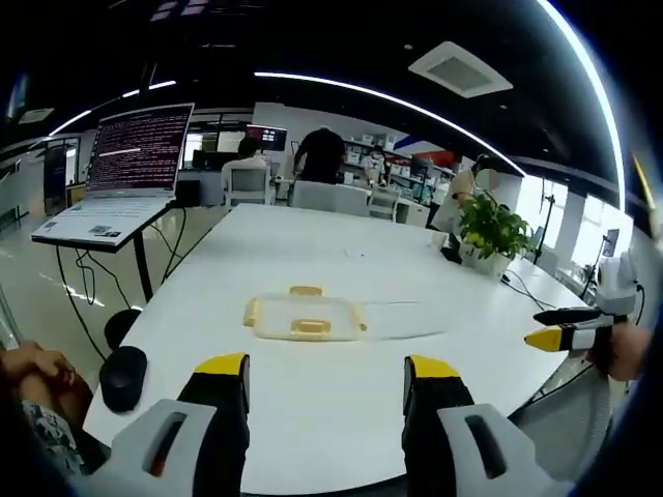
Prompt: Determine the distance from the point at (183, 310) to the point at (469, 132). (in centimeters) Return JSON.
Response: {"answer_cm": 586.7}

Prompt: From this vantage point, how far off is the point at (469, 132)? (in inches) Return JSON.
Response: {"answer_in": 148.5}

